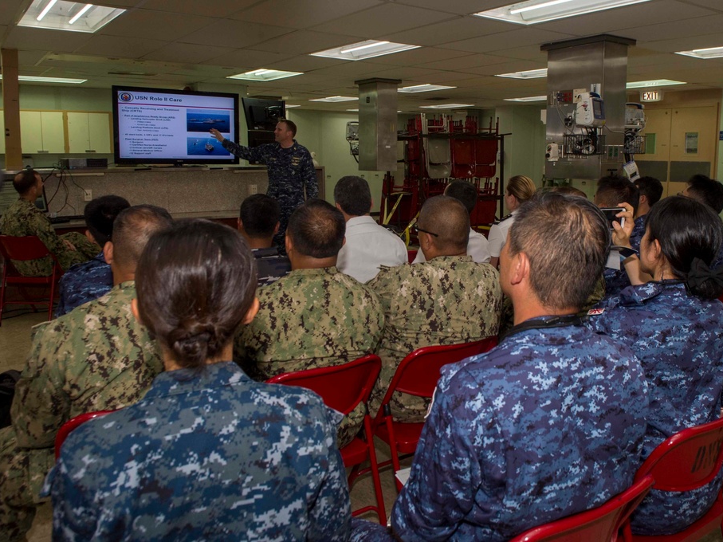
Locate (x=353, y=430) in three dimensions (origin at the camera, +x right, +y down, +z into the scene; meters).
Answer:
(-0.03, 0.55, 2.07)

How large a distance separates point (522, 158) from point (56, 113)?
9.15 metres

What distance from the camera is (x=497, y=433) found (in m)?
1.05

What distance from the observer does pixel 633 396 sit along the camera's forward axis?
1160mm

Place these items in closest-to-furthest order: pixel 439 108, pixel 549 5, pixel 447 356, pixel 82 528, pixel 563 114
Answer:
pixel 82 528, pixel 447 356, pixel 549 5, pixel 563 114, pixel 439 108

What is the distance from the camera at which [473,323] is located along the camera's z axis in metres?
2.31

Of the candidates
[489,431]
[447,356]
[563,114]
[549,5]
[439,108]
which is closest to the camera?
[489,431]

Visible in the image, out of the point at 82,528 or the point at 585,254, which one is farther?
the point at 585,254

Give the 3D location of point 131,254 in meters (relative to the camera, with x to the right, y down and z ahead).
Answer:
(-0.75, -0.05, 1.98)

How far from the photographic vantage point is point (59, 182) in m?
5.88

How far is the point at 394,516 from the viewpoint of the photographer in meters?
1.24

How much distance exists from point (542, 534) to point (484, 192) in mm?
8222

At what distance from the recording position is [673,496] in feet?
5.02

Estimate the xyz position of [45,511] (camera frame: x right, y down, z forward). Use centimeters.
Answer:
(-129, 98, 247)

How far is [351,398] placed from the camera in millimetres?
1997

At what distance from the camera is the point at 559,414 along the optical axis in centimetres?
108

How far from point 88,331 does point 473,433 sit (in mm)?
1079

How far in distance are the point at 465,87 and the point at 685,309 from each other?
8.01 metres

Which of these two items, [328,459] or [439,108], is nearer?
[328,459]

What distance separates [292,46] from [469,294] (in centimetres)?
427

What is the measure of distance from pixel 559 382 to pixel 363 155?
7.67 m

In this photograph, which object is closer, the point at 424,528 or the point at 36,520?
the point at 424,528

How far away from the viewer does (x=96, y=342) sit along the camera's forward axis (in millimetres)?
1610
